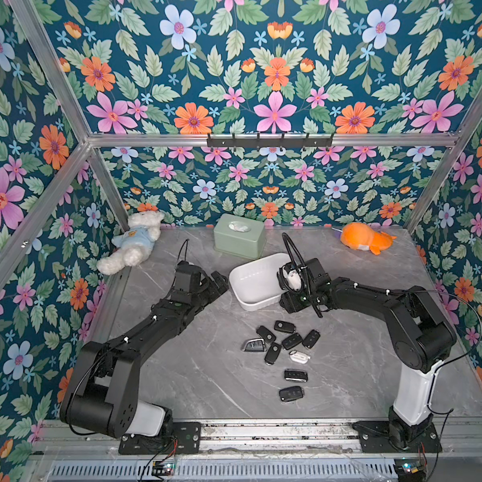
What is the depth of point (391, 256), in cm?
113.7
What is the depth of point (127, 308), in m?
0.999
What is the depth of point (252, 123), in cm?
91.9
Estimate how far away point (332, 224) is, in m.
1.250
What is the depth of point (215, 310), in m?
0.990
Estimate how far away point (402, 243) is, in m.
1.188
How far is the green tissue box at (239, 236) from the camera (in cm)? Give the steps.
Actual size: about 19.6 cm
Endpoints: (213, 231), (265, 240)
Size in pixels = sqrt((265 - 213)^2 + (240 - 231)^2) = 53 px
Focal length: about 290 px
Distance = focal length * actual size / size in pixels = 290 * 19.6 / 53 = 107.2 cm
